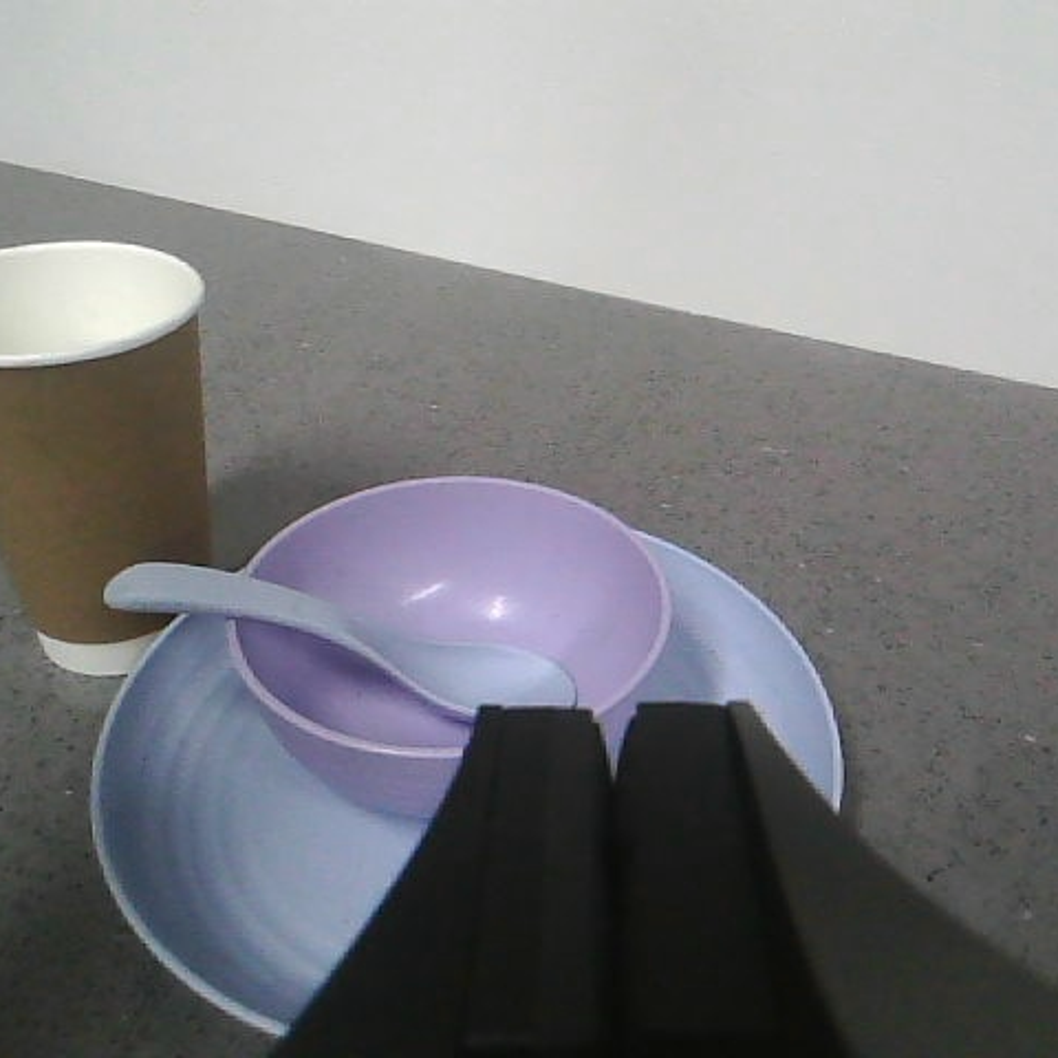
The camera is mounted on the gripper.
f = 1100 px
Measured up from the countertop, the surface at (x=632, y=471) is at 0.0 centimetres.
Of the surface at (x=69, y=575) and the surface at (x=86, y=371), the surface at (x=69, y=575) is lower.
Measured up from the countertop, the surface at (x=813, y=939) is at 20.5 centimetres.
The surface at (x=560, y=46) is 14.0 centimetres above the countertop.
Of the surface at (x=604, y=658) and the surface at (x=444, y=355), the surface at (x=604, y=658) is higher.
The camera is 26.9 centimetres above the countertop.
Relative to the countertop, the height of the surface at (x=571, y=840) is 19.6 centimetres.
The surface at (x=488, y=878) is 19.7 centimetres above the countertop.
